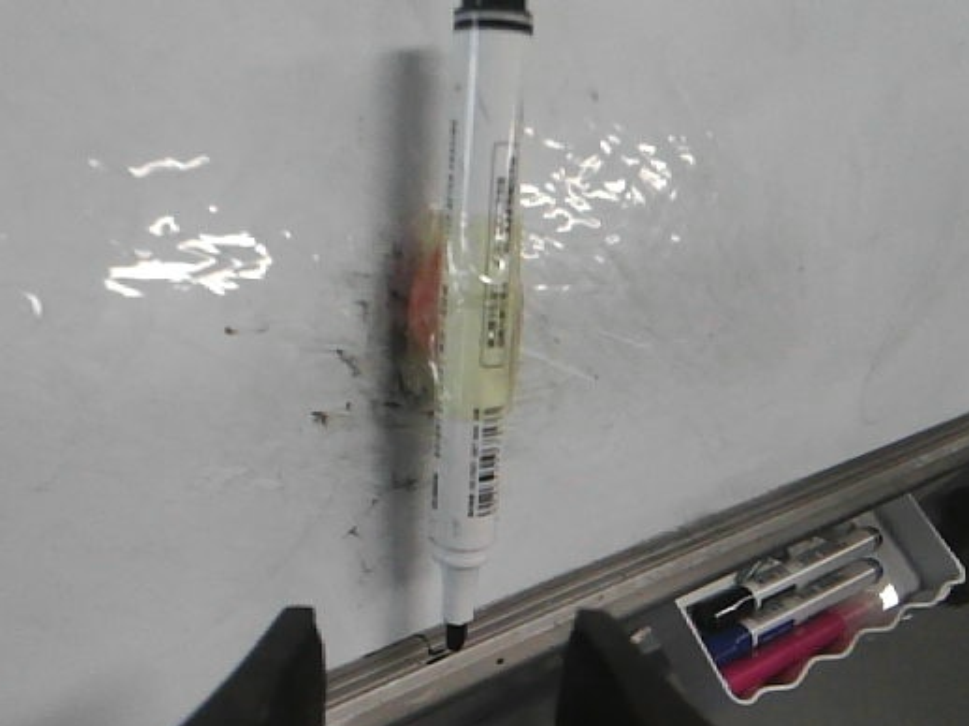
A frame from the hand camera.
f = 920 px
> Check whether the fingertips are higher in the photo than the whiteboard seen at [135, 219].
no
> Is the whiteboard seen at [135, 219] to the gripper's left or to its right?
left
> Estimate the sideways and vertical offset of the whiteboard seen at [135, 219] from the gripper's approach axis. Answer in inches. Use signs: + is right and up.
[-2.2, 1.8]
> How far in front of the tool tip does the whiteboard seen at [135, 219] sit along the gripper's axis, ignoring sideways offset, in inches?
2.9
